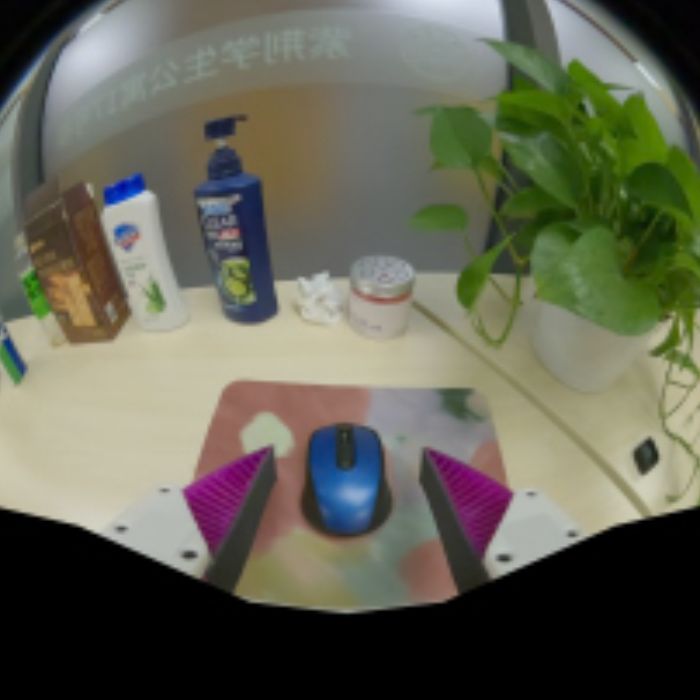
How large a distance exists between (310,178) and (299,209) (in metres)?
0.06

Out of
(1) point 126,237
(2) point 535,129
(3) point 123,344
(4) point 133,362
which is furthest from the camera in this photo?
(3) point 123,344

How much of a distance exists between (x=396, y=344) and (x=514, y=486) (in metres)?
0.19

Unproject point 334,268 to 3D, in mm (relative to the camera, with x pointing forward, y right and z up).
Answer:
(523, -27, 144)

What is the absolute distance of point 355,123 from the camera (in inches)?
13.90

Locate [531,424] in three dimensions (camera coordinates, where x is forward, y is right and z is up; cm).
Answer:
(25.2, 17.8, -7.4)

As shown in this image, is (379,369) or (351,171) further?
(351,171)

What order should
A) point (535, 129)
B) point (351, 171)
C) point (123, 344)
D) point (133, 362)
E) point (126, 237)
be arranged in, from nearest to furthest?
point (535, 129) < point (126, 237) < point (133, 362) < point (123, 344) < point (351, 171)

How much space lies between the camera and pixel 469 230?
1.601 ft

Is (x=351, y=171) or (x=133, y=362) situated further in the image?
(x=351, y=171)

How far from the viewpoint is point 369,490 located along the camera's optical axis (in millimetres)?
178

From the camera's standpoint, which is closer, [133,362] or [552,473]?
[552,473]

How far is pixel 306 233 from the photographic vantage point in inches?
18.73

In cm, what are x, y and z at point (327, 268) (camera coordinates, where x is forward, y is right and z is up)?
(52.2, -4.0, 14.4)

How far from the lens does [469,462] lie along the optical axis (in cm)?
22.6

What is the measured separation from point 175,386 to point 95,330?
189 millimetres

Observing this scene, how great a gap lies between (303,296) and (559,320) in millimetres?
294

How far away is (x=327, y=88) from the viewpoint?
31.0 centimetres

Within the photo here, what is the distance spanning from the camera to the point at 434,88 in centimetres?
31.0

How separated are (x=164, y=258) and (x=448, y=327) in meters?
0.35

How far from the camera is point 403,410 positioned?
266 millimetres

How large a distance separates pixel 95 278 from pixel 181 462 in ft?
0.90

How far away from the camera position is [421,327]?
353 millimetres
